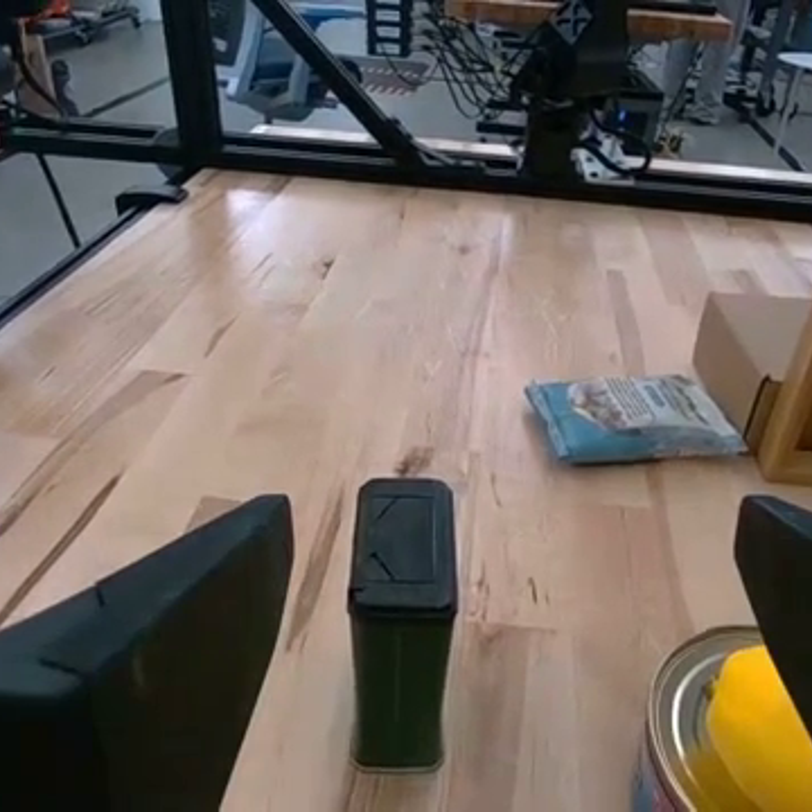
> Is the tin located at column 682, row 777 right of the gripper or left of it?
Right.
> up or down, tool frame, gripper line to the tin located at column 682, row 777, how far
11.9 centimeters down.
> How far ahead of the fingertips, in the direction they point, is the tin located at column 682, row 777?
6.6 centimeters.
